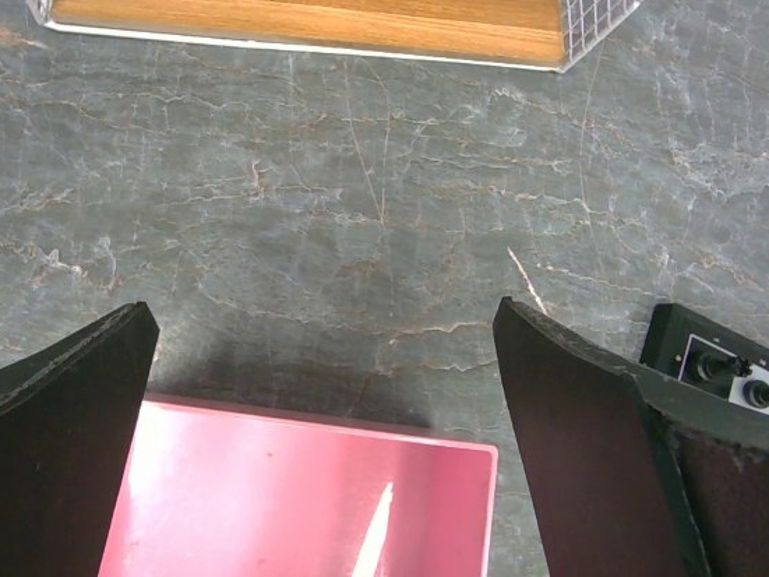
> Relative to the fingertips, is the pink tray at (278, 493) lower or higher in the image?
lower
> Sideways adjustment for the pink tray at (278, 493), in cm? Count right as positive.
-2.4
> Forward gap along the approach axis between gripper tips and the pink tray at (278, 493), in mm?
12
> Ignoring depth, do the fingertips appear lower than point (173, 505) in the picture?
no
